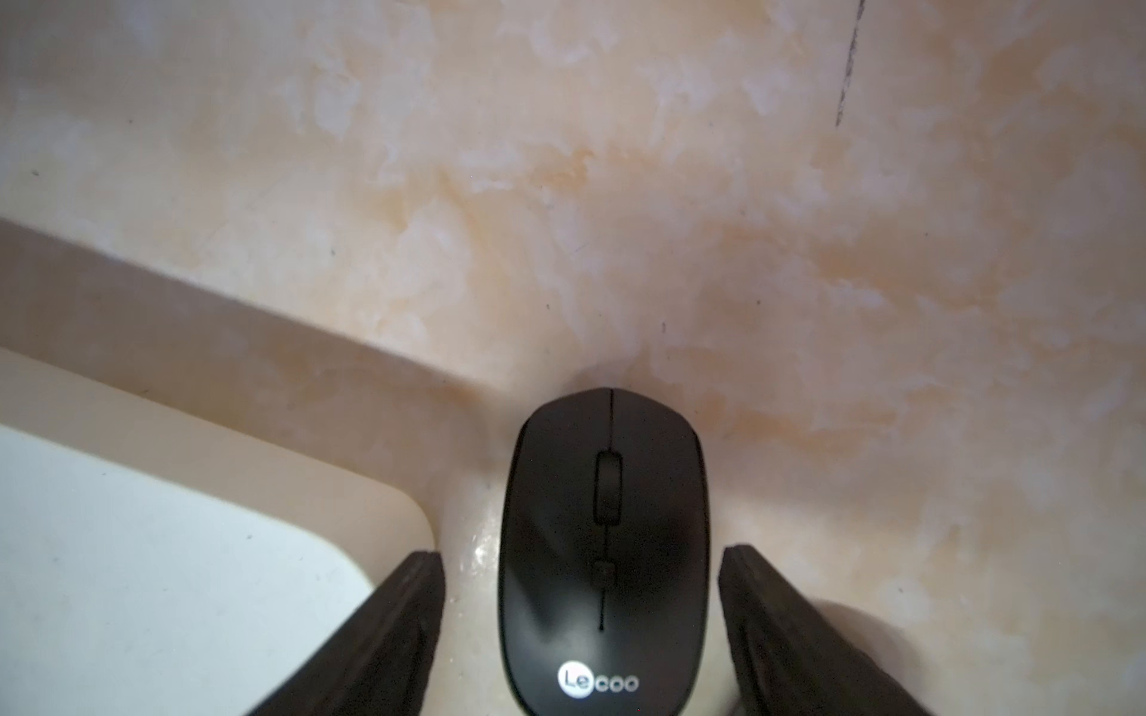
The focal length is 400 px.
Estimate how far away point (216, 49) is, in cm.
12.5
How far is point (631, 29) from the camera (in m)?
0.119
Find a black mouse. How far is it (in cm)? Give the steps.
Position in the image: (602, 568)
Edge pixels: (500, 552), (709, 552)
Apparent size = 709 - 500 = 209 px
Actual size ~ 5.3 cm
Depth = focal length * actual size / apparent size = 400 * 5.3 / 209 = 10.1 cm
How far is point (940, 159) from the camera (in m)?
0.119
